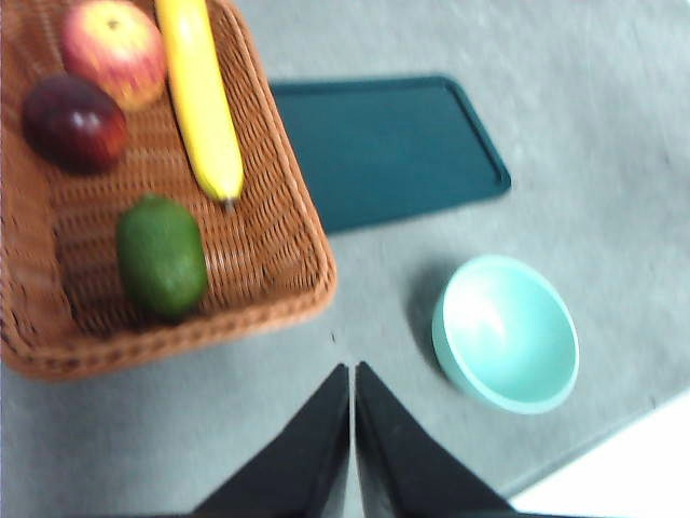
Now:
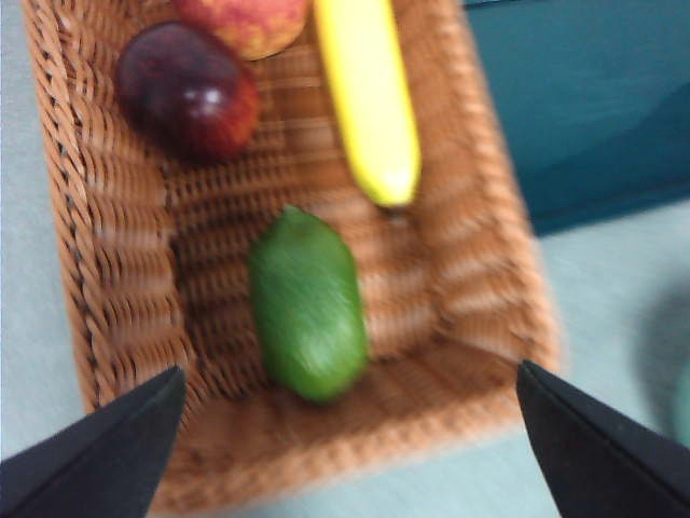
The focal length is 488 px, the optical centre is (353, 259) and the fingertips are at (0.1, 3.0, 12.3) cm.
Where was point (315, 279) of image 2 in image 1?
[167, 229]
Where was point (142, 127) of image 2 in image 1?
[39, 144]
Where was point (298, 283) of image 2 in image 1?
[153, 232]
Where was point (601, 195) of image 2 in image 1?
[379, 208]
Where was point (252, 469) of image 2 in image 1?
[116, 346]
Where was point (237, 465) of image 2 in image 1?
[104, 343]
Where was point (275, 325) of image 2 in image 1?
[136, 257]
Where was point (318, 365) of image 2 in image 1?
[169, 283]
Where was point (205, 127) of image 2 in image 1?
[88, 139]
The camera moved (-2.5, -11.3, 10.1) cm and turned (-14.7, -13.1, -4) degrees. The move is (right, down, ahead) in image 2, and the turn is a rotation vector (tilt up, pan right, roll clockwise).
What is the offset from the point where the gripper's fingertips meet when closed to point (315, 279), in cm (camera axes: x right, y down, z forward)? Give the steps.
Same point in image 1: (167, 229)
Lens distortion: small
Corrected for the turn = (167, 229) rotated by (14.7, 13.1, 4) degrees = (288, 94)
Disparity in y = 94 − 279 = -185 px
Pixels from centre = 94 − 259 = -165 px
Depth = (focal length × move down − pixels from centre × move ahead) ÷ disparity = (488 × (-11.3) − (-165) × 10.1) ÷ (-185) = (-5514.4 − (-1666.5)) ÷ (-185) = -3847.9 ÷ (-185) = 20.8 cm
Right of the camera = (x − centre x) × depth ÷ focal length = (315 − 353) × 20.8 ÷ 488 = -1.6 cm
Down from the camera = (y − centre y) × depth ÷ focal length = (279 − 259) × 20.8 ÷ 488 = 0.9 cm
Offset = (right, down, depth) − fingertips = (-1.6, 0.9, 20.8) − (0.1, 3.0, 12.3) = (-1.7, -2.1, 8.5) cm
Would the fingertips close on that exact spot? no
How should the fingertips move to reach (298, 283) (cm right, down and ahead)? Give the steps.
Same point in image 1: (153, 232)
Lens distortion: small
Corrected for the turn = (153, 232) rotated by (14.7, 13.1, 4) degrees = (275, 97)
Disparity in y = 97 − 283 = -186 px
Pixels from centre = 97 − 259 = -162 px
Depth = (focal length × move down − pixels from centre × move ahead) ÷ disparity = (488 × (-11.3) − (-162) × 10.1) ÷ (-186) = (-5514.4 − (-1636.2)) ÷ (-186) = -3878.2 ÷ (-186) = 20.9 cm
Right of the camera = (x − centre x) × depth ÷ focal length = (298 − 353) × 20.9 ÷ 488 = -2.4 cm
Down from the camera = (y − centre y) × depth ÷ focal length = (283 − 259) × 20.9 ÷ 488 = 1.0 cm
Offset = (right, down, depth) − fingertips = (-2.4, 1.0, 20.9) − (0.1, 3.0, 12.3) = (-2.5, -2.0, 8.6) cm
Would the fingertips close on that exact spot? no
